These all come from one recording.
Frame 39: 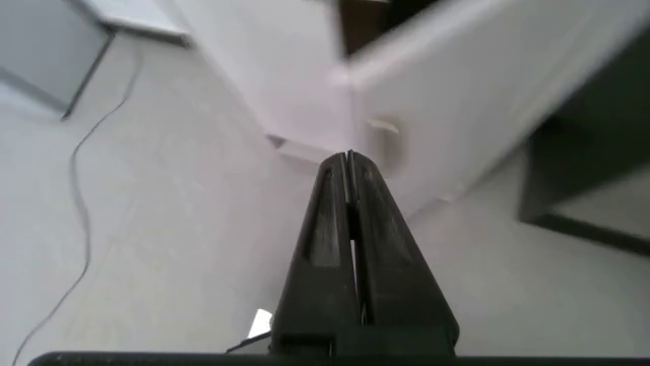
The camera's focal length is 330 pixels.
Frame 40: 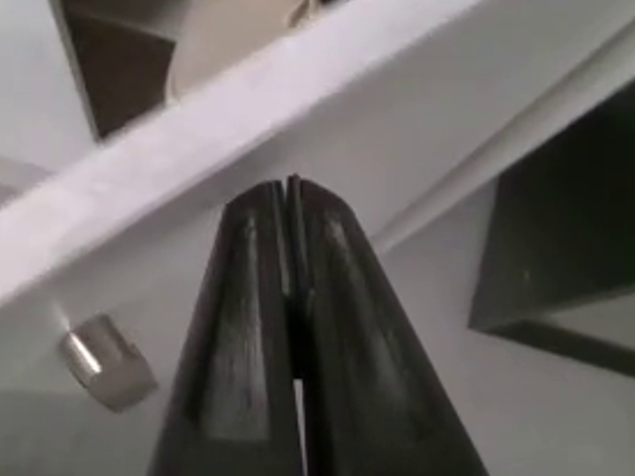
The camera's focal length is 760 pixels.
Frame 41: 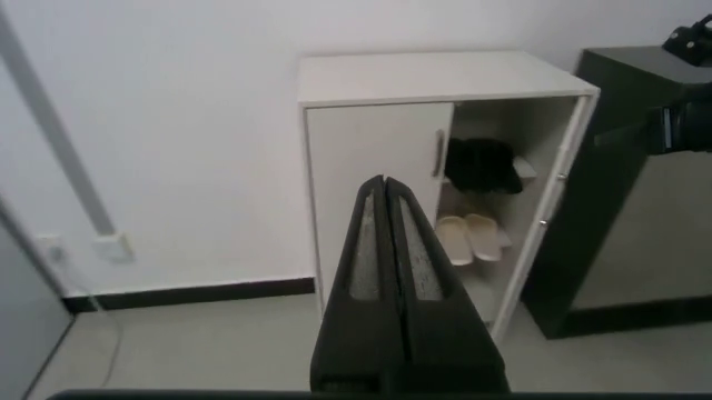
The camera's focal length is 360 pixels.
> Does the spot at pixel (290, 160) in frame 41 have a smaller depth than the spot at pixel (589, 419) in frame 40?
Yes
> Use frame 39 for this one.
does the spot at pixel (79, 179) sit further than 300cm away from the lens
No
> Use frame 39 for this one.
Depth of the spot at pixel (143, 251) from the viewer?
116.6cm
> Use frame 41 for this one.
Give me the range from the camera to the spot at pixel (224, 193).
85.8cm
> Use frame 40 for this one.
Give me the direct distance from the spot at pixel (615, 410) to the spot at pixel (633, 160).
49.6cm
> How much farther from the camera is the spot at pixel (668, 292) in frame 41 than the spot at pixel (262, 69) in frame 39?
25.6cm
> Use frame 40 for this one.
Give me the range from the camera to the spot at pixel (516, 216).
95.2cm
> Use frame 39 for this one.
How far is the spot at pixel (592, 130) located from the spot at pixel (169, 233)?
123.3cm
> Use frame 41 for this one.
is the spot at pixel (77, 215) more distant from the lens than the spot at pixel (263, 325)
No
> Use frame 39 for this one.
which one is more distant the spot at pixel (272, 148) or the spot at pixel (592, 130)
The spot at pixel (272, 148)
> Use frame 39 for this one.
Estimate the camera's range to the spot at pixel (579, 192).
66.4cm
